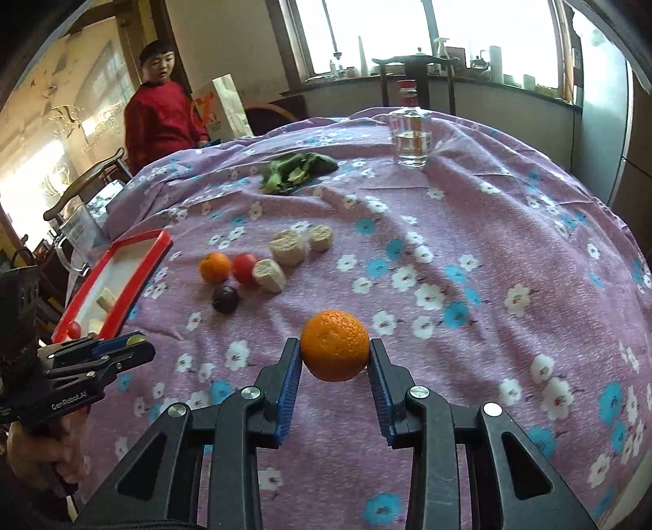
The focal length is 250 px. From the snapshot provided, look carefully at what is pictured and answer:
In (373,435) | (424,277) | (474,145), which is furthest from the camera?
(474,145)

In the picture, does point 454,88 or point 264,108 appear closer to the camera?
point 454,88

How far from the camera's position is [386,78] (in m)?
1.001

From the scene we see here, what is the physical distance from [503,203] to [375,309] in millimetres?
172

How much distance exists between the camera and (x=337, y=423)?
0.144 meters

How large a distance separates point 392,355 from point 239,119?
915 mm

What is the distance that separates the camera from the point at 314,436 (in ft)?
0.459

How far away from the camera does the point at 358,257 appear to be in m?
0.241

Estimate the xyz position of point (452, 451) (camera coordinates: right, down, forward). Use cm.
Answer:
(3.2, 4.5, 4.9)

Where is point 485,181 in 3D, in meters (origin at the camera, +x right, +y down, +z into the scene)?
(0.181, -0.116, 0.237)

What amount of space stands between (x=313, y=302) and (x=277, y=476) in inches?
5.61

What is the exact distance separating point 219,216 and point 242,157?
318mm

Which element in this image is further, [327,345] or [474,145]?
[474,145]

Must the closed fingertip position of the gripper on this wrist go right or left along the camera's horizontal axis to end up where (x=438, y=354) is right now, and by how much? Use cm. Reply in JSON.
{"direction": "right", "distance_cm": 7.4}

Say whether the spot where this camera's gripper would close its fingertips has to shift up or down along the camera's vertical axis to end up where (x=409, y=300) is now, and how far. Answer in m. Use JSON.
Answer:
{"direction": "up", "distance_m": 0.020}

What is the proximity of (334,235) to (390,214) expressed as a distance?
6.4 cm

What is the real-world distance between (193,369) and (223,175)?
1.440ft

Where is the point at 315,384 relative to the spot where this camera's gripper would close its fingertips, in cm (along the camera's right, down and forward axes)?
(-1.2, 3.6, 3.5)

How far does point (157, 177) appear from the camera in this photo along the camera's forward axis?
1.486 feet

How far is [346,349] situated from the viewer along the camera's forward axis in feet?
0.350

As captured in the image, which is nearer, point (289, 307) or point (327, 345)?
point (327, 345)

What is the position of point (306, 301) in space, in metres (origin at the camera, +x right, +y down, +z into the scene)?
(-0.021, 0.018, 0.215)

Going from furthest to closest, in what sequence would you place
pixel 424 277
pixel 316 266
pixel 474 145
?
pixel 474 145, pixel 316 266, pixel 424 277

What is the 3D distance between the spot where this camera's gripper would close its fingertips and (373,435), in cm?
6.6

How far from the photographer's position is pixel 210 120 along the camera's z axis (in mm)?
657

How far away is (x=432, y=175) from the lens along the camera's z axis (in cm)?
31.1

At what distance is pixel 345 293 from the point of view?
8.49 inches
